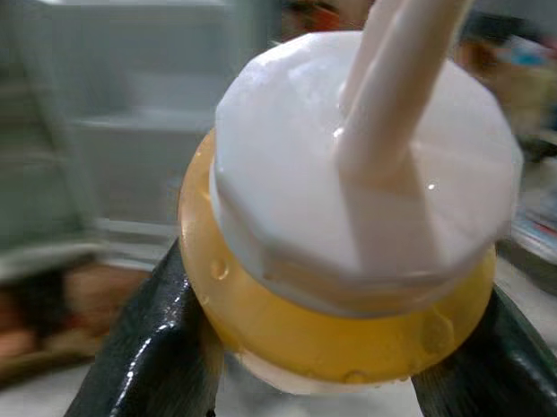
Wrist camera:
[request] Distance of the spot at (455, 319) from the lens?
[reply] 61mm
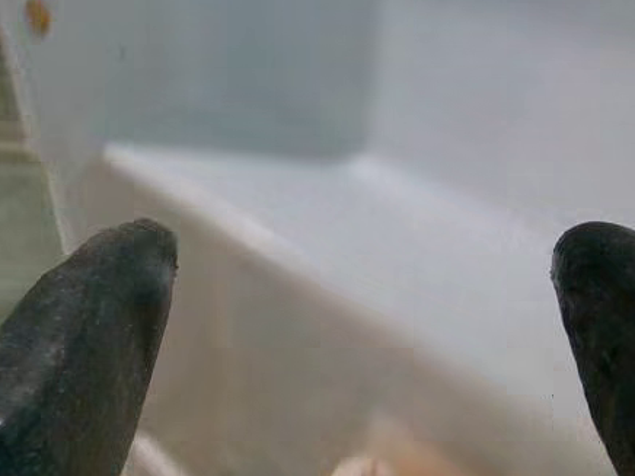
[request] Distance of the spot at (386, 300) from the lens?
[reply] 196mm
